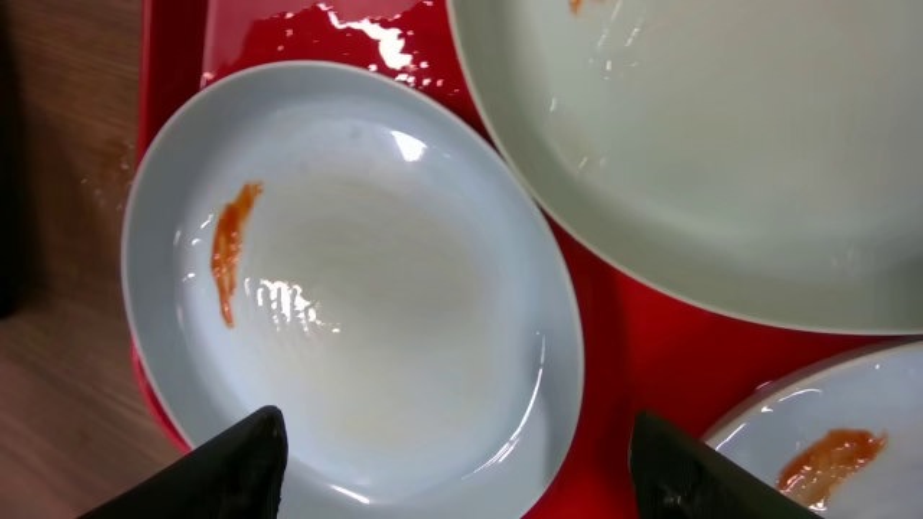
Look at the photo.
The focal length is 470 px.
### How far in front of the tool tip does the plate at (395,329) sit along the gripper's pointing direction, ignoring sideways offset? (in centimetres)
7.8cm

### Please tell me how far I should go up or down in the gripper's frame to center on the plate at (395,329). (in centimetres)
down 2.7cm

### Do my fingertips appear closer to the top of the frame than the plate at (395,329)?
no

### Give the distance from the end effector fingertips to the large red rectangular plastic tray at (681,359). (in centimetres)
8.8cm

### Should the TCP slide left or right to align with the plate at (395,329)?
left

